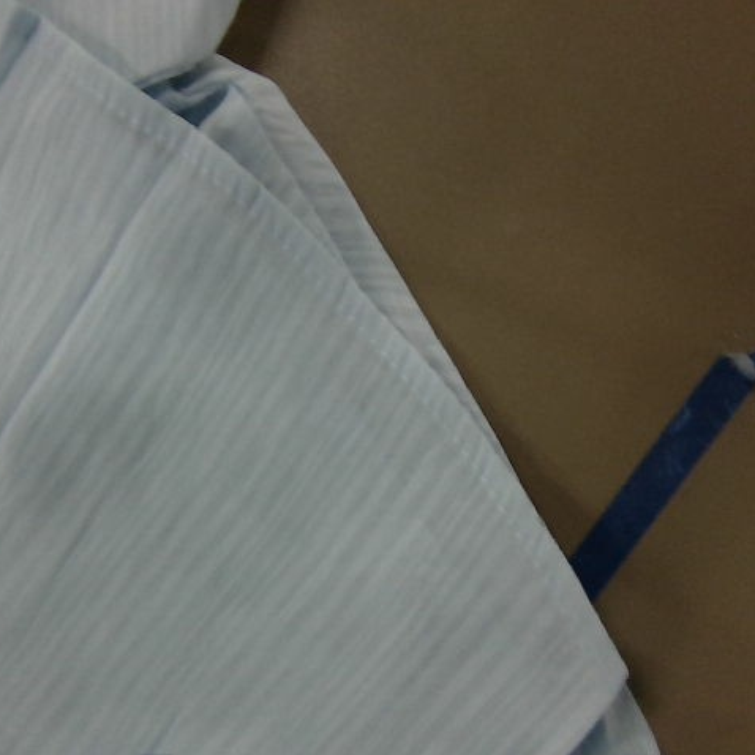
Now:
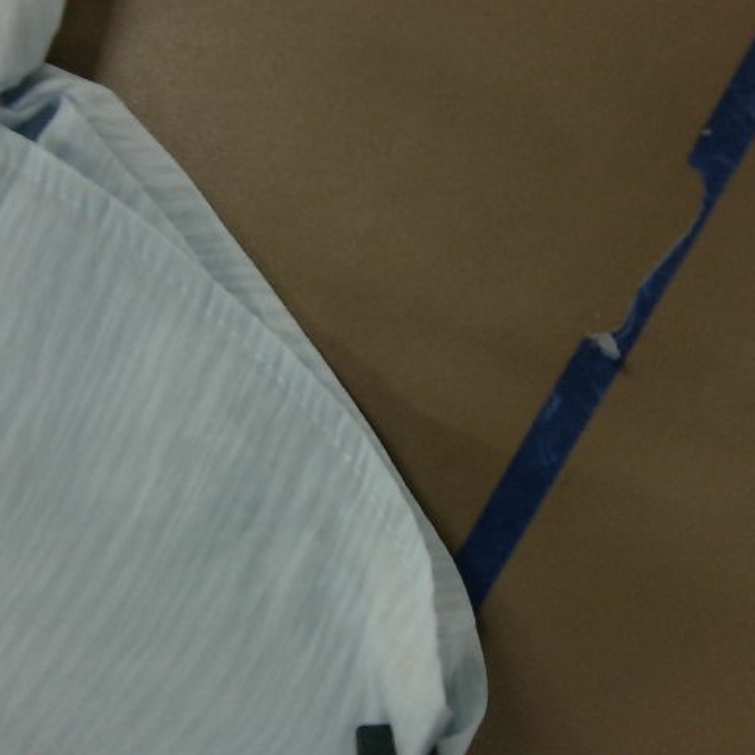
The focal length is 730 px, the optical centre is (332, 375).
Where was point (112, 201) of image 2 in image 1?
[263, 190]
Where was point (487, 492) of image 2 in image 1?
[610, 499]
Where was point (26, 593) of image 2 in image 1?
[139, 558]
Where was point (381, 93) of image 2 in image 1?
[536, 105]
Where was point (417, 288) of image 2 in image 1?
[557, 294]
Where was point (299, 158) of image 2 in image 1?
[449, 160]
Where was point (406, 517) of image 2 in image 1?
[533, 515]
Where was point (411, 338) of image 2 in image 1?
[546, 342]
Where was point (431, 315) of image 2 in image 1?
[569, 321]
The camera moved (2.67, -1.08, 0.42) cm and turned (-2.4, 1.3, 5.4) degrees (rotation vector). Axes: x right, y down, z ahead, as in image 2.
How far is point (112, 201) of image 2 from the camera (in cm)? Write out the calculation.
Match in image 1: (263, 190)
Lens distortion: small
Without the rotation = (263, 190) rotated by (2.4, -1.3, -5.4) degrees = (227, 165)
Disparity in x = 227 - 112 = 115 px
Pixels from centre = 227 - 332 = -105 px
Depth = (focal length × move right - pixels from centre × move ahead) / disparity = (730 × 2.67 - (-105) × 0.42) / 115 = (1949.1 - (-44.1)) / 115 = 1993.2 / 115 = 17.3 cm
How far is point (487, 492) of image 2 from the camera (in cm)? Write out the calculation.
Match in image 1: (610, 499)
Lens distortion: small
Without the rotation = (610, 499) rotated by (2.4, -1.3, -5.4) degrees = (599, 441)
Disparity in x = 599 - 487 = 112 px
Pixels from centre = 599 - 332 = 267 px
Depth = (focal length × move right - pixels from centre × move ahead) / disparity = (730 × 2.67 - 267 × 0.42) / 112 = (1949.1 - 112.14) / 112 = 1836.96 / 112 = 16.4 cm
